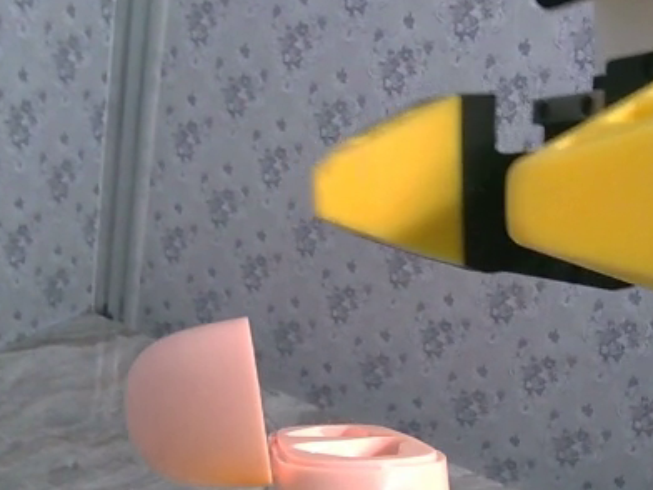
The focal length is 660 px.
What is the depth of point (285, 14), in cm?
69.4
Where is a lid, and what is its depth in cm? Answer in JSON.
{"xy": [195, 405], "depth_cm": 8.2}
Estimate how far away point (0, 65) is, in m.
0.607
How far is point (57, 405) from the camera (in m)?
0.625
